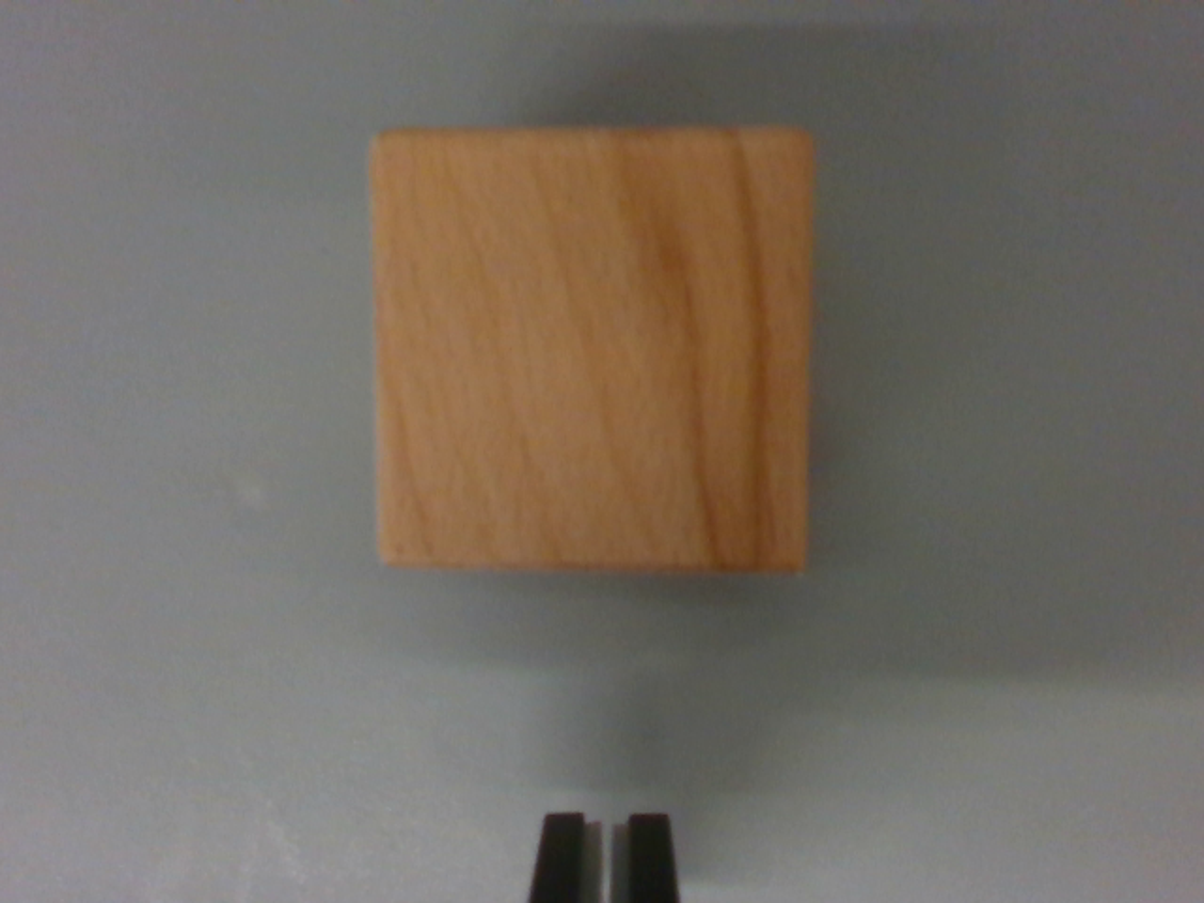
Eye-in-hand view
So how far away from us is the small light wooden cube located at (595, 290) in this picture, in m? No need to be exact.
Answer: The depth is 0.11 m.
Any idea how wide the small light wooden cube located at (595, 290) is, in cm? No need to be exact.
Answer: Looks like 4 cm.
